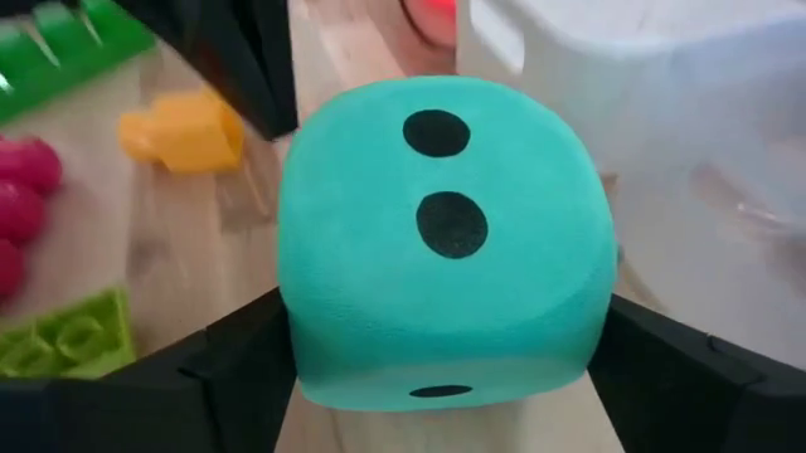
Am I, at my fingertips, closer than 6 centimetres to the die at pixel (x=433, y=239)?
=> Yep.
